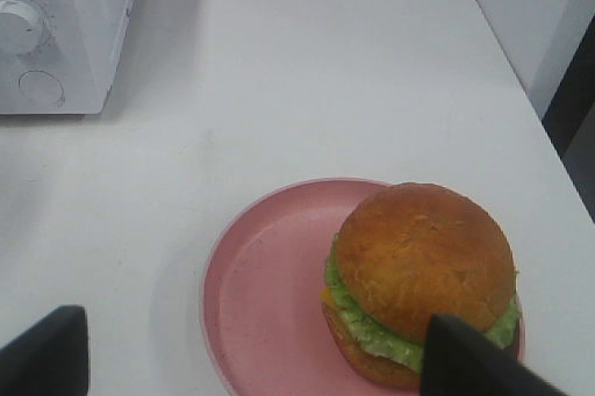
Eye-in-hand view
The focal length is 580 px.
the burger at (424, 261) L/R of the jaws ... right
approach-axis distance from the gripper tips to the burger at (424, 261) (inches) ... 7.0
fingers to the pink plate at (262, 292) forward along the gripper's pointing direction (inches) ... 10.1
